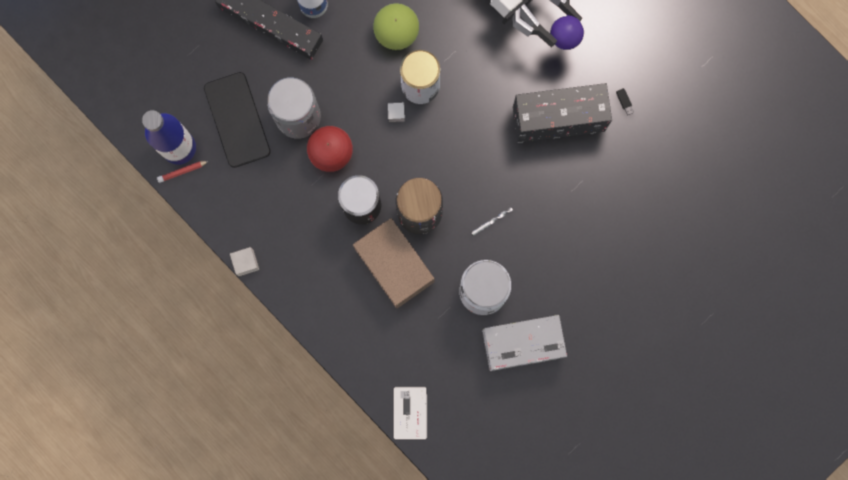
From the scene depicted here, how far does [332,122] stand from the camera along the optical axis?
240.7 cm

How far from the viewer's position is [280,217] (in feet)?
7.835

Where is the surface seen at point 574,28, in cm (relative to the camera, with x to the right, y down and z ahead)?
(24.7, -34.6, 229.2)

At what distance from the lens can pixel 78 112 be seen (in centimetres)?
307.0

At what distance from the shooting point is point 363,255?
7.567 ft

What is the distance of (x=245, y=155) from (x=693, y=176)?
0.767 m

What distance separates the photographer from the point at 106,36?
7.964 feet

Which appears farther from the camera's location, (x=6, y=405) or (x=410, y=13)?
(x=6, y=405)

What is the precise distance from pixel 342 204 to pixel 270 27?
0.351 m

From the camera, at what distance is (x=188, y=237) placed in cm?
303.5

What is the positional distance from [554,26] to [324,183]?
471 millimetres

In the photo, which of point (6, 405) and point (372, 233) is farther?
point (6, 405)

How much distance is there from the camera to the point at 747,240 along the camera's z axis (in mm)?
2379

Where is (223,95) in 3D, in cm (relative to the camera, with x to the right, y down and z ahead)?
(-34.5, -24.8, 240.5)

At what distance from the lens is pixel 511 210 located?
7.811 feet

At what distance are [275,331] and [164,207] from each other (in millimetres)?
364

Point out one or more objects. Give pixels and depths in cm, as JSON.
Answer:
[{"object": "jar", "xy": [419, 205], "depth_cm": 224.0}, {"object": "card", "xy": [410, 413], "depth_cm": 234.6}]

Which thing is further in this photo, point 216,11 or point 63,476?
point 63,476
